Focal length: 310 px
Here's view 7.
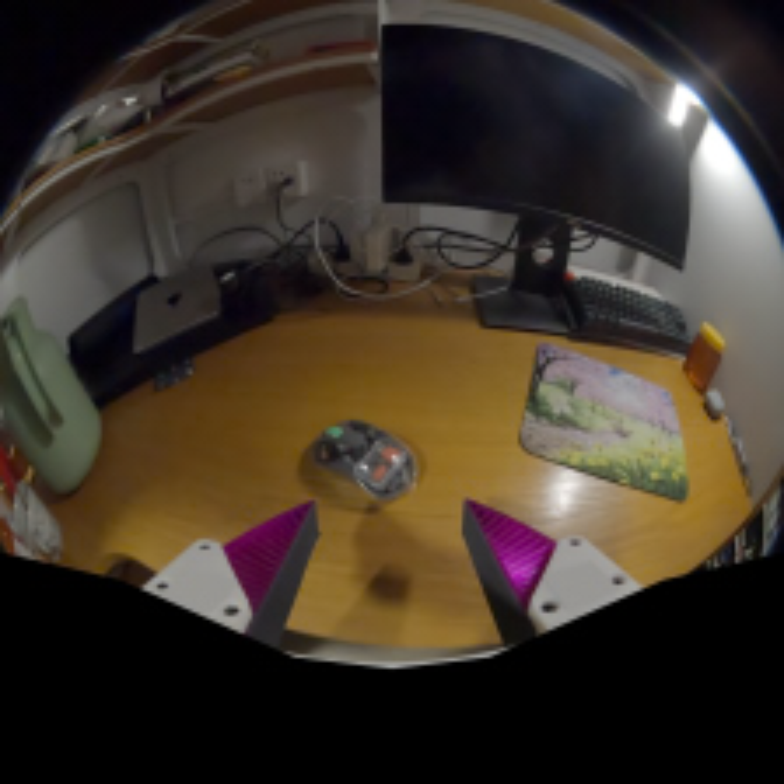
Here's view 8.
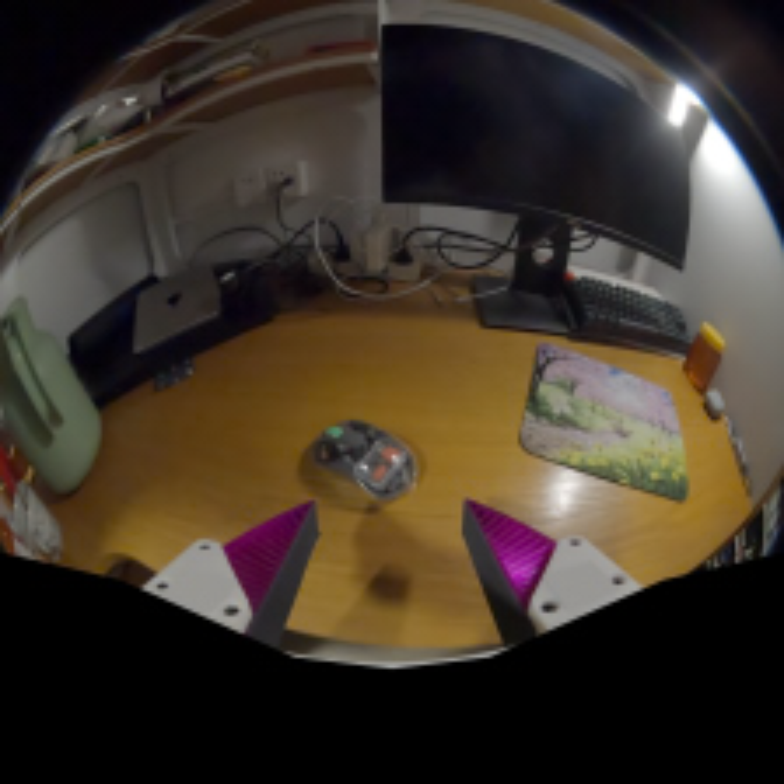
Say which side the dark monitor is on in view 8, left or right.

right

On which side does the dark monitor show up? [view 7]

right

